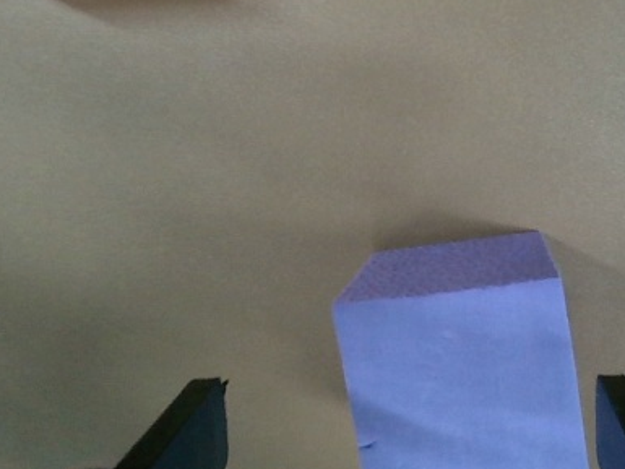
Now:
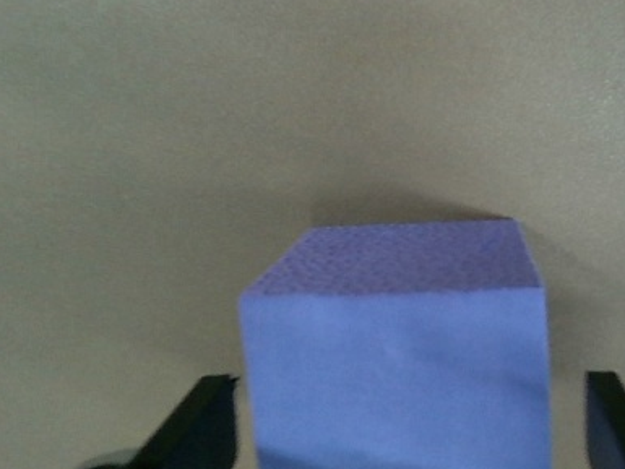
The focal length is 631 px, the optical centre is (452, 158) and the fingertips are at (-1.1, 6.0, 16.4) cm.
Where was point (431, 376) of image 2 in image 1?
[481, 353]
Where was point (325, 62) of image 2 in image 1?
[373, 118]
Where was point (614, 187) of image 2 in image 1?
[618, 196]
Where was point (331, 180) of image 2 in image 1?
[387, 212]
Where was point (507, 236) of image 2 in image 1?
[532, 243]
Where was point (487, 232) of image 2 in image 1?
[517, 243]
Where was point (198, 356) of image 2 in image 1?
[307, 356]
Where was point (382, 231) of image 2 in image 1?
[432, 249]
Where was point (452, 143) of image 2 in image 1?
[481, 173]
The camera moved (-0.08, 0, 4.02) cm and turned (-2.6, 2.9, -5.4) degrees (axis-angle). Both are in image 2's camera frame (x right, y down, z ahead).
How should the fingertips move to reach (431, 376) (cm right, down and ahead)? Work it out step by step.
In image 1: (481, 353)
Lens distortion: small
Corrected for the turn = (481, 353) rotated by (2.6, -2.9, 5.4) degrees = (432, 322)
Parallax in y = 322 − 376 = -54 px
Pixels from centre = 322 − 158 = 164 px
Depth = (focal length × move down − pixels from centre × move ahead) ÷ parallax = (631 × 0 − 164 × 4.02) ÷ (-54) = (0 − 659.28) ÷ (-54) = -659.28 ÷ (-54) = 12.2 cm
Right of the camera = (x − centre x) × depth ÷ focal length = (431 − 452) × 12.2 ÷ 631 = -0.4 cm
Down from the camera = (y − centre y) × depth ÷ focal length = (376 − 158) × 12.2 ÷ 631 = 4.2 cm
From the fingertips = (right, down, depth) − fingertips = (-0.4, 4.2, 12.2) − (-1.1, 6.0, 16.4) = (0.7, -1.8, -4.2) cm
Between the fingers? no
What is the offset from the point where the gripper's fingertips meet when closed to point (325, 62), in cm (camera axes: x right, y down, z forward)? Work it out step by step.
In image 1: (373, 118)
Lens distortion: small
Corrected for the turn = (373, 118) rotated by (2.6, -2.9, 5.4) degrees = (346, 80)
Parallax in x = 346 − 325 = 21 px
Pixels from centre = 346 − 452 = -106 px
Depth = (focal length × move right − pixels from centre × move ahead) ÷ parallax = (631 × (-0.08) − (-106) × 4.02) ÷ 21 = (-50.48 − (-426.12)) ÷ 21 = 375.64 ÷ 21 = 17.9 cm
Right of the camera = (x − centre x) × depth ÷ focal length = (325 − 452) × 17.9 ÷ 631 = -3.6 cm
Down from the camera = (y − centre y) × depth ÷ focal length = (62 − 158) × 17.9 ÷ 631 = -2.7 cm
From the fingertips = (right, down, depth) − fingertips = (-3.6, -2.7, 17.9) − (-1.1, 6.0, 16.4) = (-2.5, -8.7, 1.5) cm
Between the fingers? no
